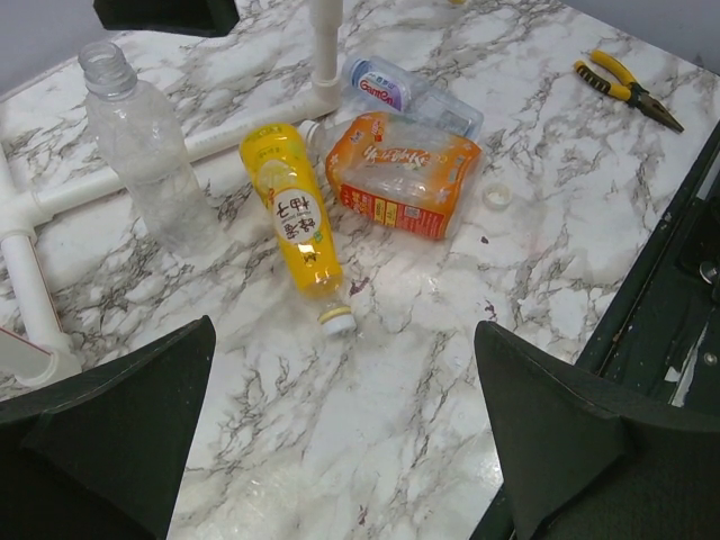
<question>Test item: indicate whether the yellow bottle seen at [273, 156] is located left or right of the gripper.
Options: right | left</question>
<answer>left</answer>
